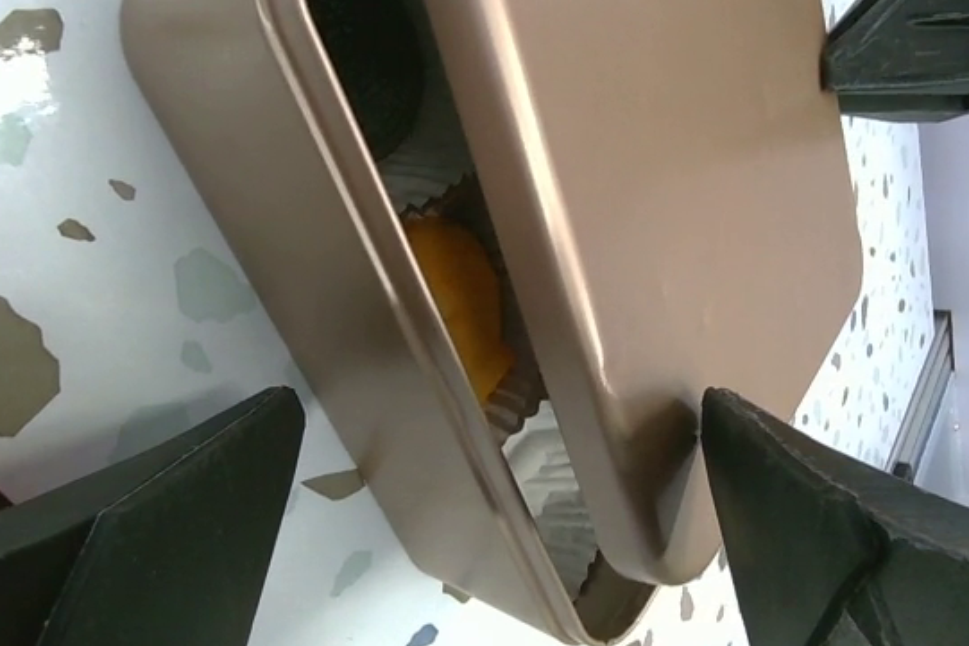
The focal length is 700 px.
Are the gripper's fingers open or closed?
open
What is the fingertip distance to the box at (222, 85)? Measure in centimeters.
8.0 centimetres
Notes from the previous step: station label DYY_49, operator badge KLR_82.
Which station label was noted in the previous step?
DYY_49
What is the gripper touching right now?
the lid of a metallic tin
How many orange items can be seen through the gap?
one
